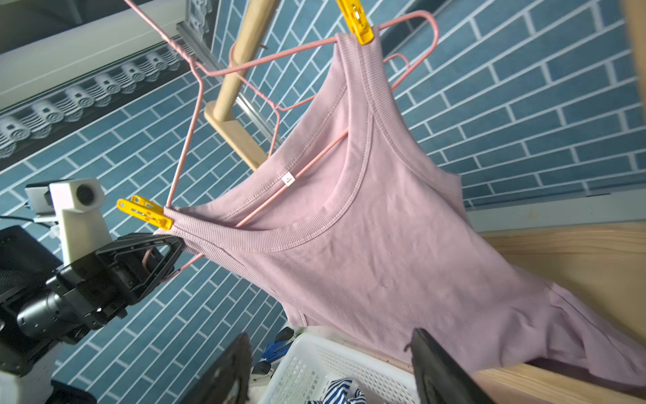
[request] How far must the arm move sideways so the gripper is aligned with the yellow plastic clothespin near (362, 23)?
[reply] 28 mm right
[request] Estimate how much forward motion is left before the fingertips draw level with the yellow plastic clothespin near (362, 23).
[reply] 174 mm
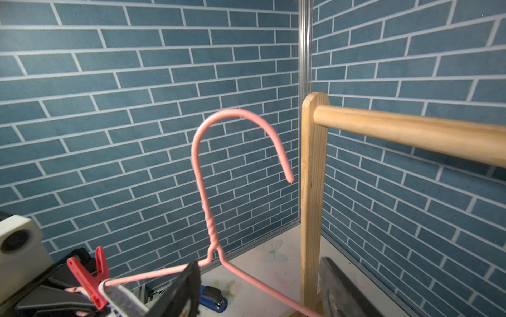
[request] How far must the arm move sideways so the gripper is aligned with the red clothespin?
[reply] 173 mm left
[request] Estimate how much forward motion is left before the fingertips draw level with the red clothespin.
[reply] 51 mm
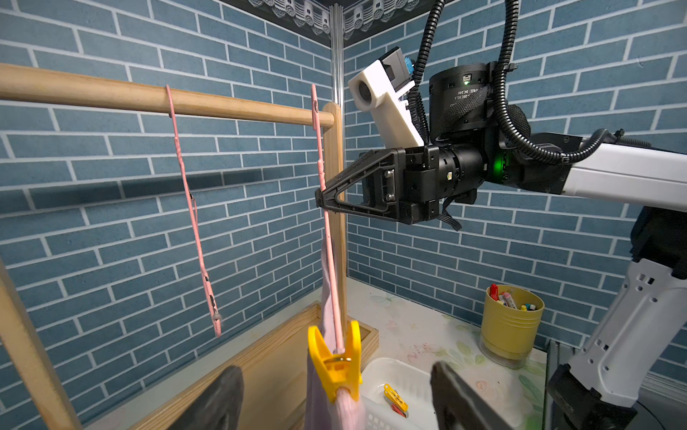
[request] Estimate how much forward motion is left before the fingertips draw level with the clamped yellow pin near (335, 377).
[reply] 29 mm
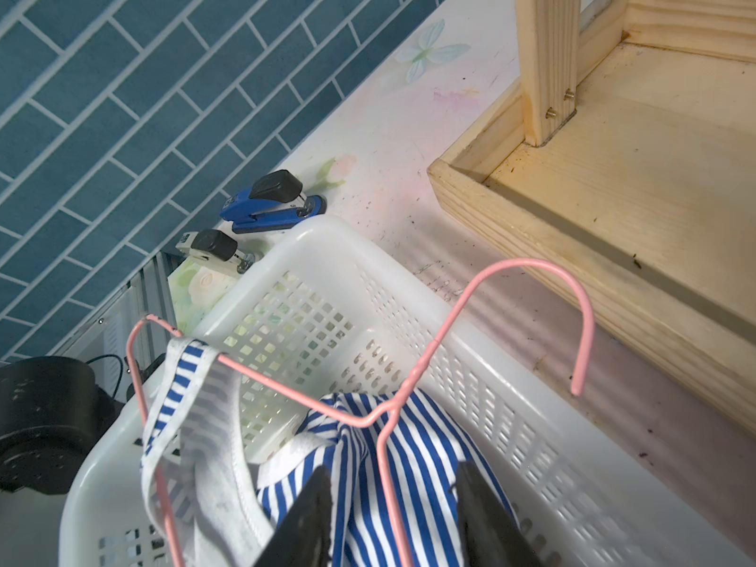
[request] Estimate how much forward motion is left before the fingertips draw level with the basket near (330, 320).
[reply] 166 mm
